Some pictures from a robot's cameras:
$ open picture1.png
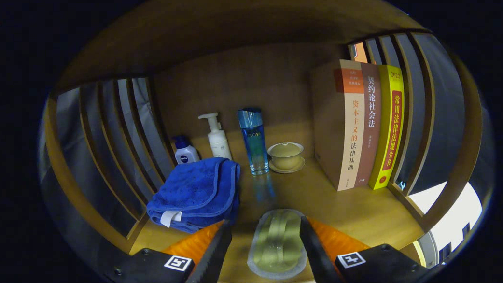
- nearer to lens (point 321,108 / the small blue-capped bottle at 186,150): point 321,108
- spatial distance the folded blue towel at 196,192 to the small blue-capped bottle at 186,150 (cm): 18.9
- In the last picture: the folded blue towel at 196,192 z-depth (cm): 24.8
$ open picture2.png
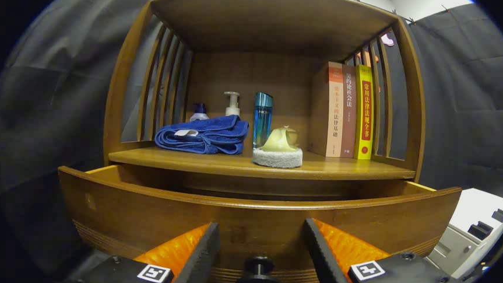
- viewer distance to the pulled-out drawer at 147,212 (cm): 14.4
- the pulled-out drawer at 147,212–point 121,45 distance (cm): 99.4
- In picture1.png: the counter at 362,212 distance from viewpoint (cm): 20.0
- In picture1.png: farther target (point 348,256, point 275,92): point 275,92
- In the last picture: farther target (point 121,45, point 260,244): point 121,45
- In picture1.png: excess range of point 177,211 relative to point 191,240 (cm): 13.7
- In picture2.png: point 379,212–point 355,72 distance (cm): 44.4
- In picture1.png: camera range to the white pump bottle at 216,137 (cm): 39.0
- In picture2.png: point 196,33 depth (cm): 46.7
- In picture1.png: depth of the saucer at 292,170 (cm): 36.4
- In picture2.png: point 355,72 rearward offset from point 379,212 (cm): 29.5
